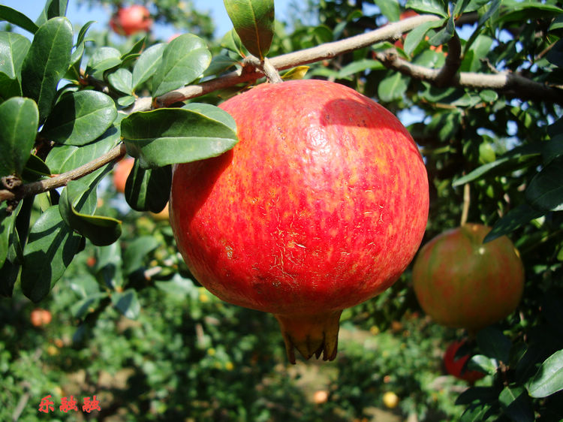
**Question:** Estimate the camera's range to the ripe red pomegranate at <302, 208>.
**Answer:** 24.0 cm.

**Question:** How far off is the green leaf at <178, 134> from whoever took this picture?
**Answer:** 23.6 cm.

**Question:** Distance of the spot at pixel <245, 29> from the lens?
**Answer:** 27.4 cm.

